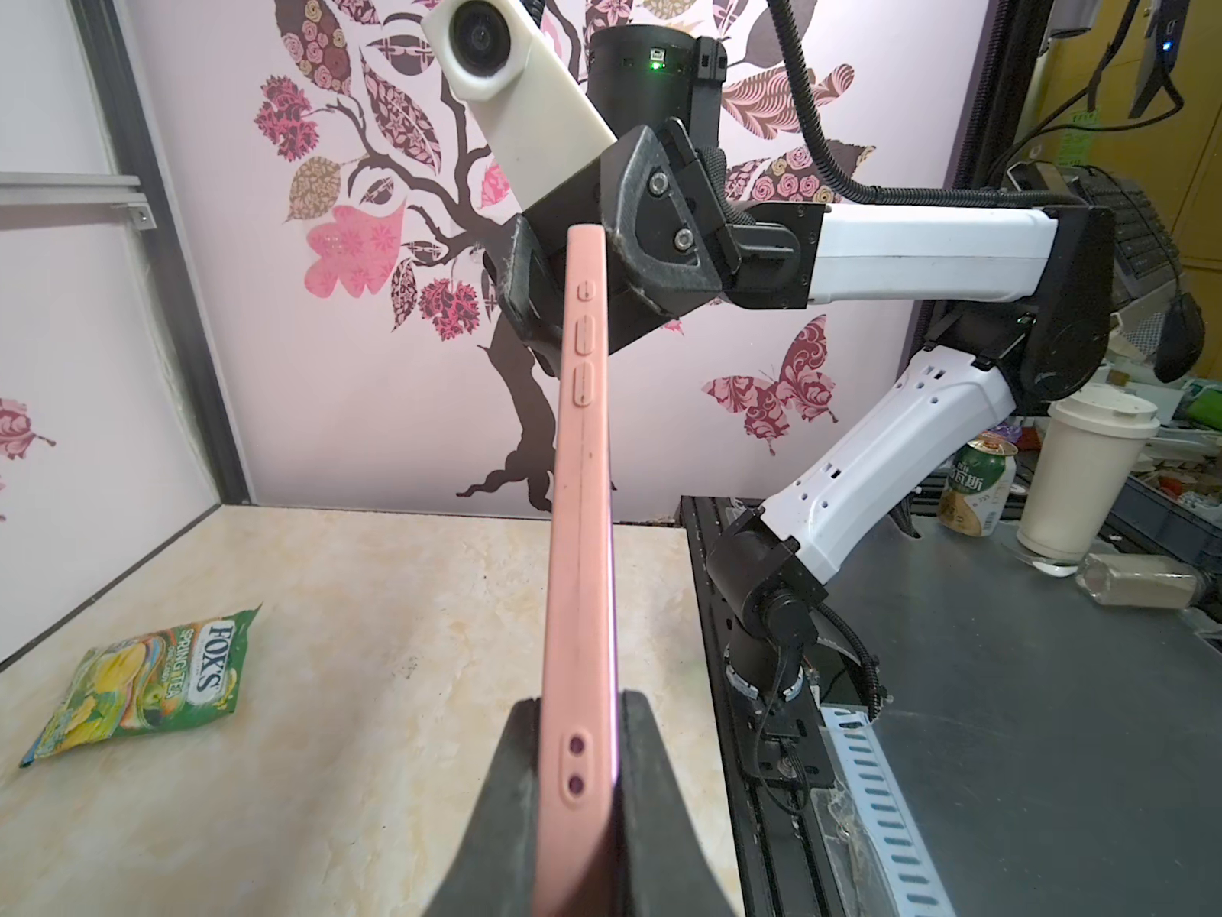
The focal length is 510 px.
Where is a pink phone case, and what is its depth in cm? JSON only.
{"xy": [571, 876], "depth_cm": 6.5}
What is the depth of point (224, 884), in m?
0.348
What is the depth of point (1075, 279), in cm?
32.4
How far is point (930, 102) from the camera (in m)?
0.563
